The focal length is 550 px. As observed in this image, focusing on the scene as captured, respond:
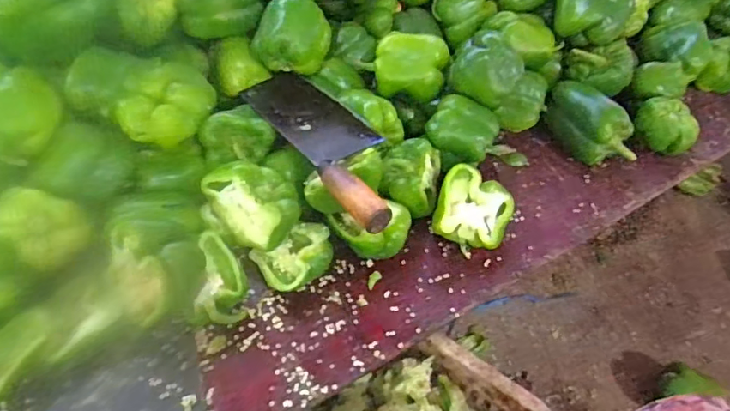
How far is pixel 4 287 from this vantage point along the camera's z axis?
0.55 metres

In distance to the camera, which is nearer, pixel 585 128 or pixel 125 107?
pixel 125 107

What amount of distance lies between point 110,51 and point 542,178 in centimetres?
56.0

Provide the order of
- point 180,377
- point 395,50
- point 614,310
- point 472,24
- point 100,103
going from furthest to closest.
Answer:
1. point 614,310
2. point 472,24
3. point 395,50
4. point 100,103
5. point 180,377

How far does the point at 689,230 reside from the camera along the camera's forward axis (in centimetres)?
108.7

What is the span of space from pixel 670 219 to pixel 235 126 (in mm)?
924

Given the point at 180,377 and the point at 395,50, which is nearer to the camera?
the point at 180,377

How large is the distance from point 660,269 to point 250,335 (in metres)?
0.83

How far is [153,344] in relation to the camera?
573mm

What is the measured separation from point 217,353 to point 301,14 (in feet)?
1.32

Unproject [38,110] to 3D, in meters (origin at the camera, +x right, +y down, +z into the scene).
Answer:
(-0.327, -0.096, 0.570)

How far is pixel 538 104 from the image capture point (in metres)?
0.76

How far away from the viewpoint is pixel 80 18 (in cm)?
58.3

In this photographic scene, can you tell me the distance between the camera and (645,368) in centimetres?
88.8

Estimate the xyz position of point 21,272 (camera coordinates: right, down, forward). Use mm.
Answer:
(-331, 64, 554)

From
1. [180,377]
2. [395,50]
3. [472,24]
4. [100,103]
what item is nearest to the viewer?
[180,377]

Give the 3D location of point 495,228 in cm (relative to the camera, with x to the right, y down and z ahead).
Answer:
(15.3, 2.7, 63.0)

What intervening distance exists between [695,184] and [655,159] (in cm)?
49.8

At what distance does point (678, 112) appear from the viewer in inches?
29.43

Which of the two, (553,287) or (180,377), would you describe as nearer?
(180,377)

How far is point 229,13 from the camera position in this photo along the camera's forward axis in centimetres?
69.8

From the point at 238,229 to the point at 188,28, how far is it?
10.93 inches

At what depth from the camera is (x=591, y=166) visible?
2.436ft
